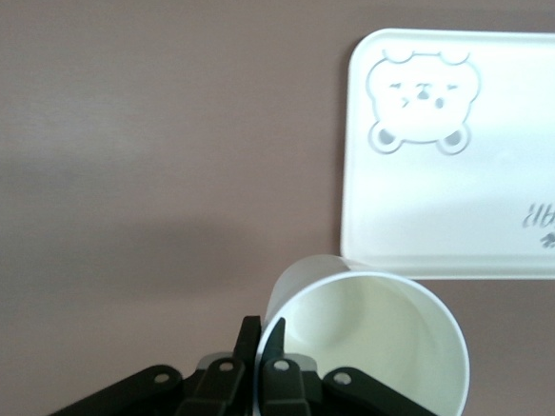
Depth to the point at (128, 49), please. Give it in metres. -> I'd say 0.316 metres.
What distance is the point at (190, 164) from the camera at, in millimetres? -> It's about 335 millimetres away.
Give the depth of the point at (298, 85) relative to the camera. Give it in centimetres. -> Maybe 32.4 centimetres.
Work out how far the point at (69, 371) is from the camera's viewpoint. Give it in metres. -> 0.369 metres, roughly.
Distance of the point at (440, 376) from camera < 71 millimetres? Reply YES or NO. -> NO
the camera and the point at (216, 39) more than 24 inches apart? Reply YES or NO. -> NO
